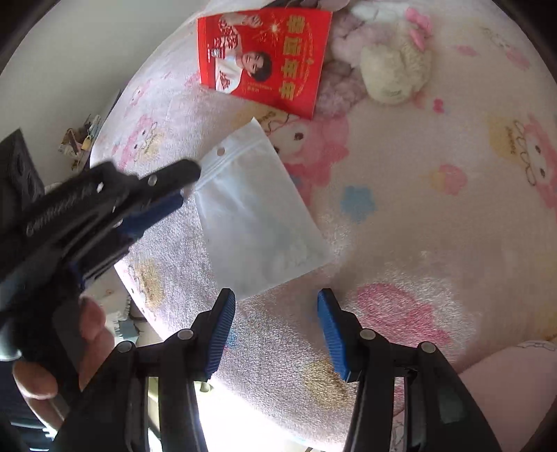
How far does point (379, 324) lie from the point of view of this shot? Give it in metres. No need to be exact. 0.10 metres
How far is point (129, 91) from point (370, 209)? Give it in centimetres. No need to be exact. 49 centimetres
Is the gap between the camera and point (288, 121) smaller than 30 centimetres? Yes
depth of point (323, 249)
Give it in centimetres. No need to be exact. 12 centimetres
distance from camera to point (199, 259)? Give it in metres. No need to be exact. 0.14 metres
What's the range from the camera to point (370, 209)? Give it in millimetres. 108 millimetres
